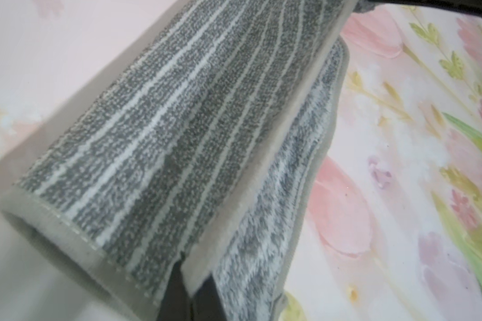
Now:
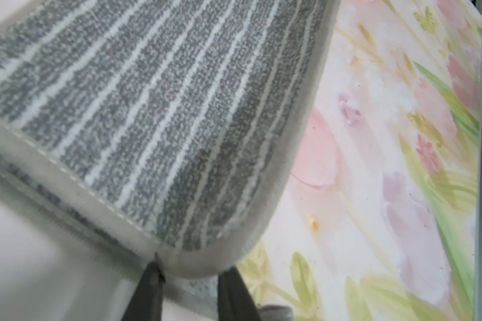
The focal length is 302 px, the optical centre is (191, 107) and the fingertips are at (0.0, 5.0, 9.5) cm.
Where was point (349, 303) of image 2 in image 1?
out of view
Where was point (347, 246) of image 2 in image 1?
[386, 314]
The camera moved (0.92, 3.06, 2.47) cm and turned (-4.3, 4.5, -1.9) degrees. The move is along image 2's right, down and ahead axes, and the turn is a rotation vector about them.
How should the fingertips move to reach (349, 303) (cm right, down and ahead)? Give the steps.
In image 1: out of view, so can't triangulate
Estimated depth ≈ 15.5 cm
Right of the camera ≈ 8.1 cm
Down from the camera ≈ 9.5 cm
From the fingertips = (right, down, depth) − fingertips = (8.1, 9.5, 15.5) − (0.0, 5.0, 9.5) = (8.1, 4.5, 6.0) cm
Would the fingertips close on that exact spot? no
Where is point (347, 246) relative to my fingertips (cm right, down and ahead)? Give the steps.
In image 1: (386, 314)
Lens distortion: small, but non-square pixels can throw off triangulation
Estimated depth ≈ 16.8 cm
Right of the camera ≈ 8.7 cm
Down from the camera ≈ 7.3 cm
From the fingertips = (right, down, depth) − fingertips = (8.7, 7.3, 16.8) − (0.0, 5.0, 9.5) = (8.7, 2.3, 7.3) cm
Would the fingertips close on that exact spot? no
